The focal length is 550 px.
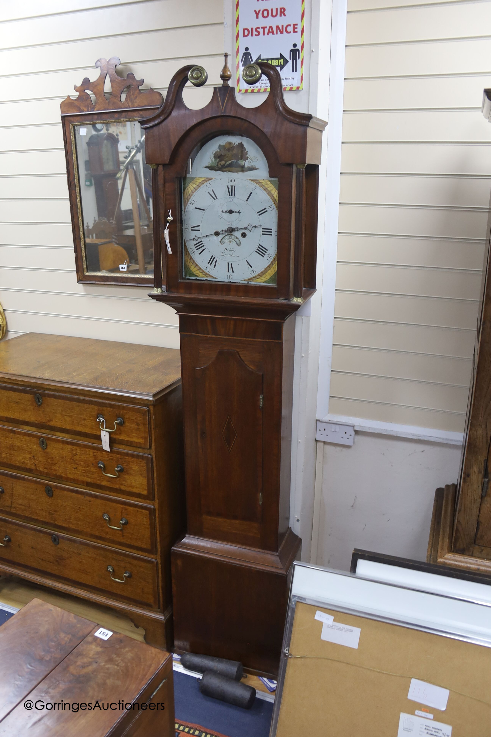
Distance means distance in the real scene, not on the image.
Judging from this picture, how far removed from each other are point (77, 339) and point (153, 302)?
17.8 inches

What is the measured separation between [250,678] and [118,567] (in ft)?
2.14

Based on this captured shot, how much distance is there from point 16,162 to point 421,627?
243 cm

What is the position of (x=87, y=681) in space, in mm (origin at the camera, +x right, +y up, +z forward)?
(-402, -795, 1401)

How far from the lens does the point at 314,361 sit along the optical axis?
6.82 feet

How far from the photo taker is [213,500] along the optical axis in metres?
1.96

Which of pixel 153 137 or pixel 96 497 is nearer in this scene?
pixel 153 137

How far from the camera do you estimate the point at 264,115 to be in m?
1.51

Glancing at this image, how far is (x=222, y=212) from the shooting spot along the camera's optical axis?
1643 mm

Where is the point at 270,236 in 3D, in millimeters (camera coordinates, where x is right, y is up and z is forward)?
(72, 387, 1612)

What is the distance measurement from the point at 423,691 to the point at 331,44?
79.3 inches

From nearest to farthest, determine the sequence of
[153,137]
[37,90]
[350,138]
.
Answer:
1. [153,137]
2. [350,138]
3. [37,90]

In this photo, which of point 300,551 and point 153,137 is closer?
point 153,137

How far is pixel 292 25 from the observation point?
1694mm

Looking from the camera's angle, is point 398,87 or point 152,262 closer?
point 398,87

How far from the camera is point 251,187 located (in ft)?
5.23

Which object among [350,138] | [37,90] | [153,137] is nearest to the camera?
[153,137]

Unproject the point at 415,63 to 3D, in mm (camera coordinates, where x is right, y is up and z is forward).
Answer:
(562, 1008, 1822)

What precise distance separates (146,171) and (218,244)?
0.73 meters

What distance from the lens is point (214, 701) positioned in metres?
1.99

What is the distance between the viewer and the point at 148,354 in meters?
2.33

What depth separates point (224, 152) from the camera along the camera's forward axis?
1.59 metres

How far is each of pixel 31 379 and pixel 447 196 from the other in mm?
1638
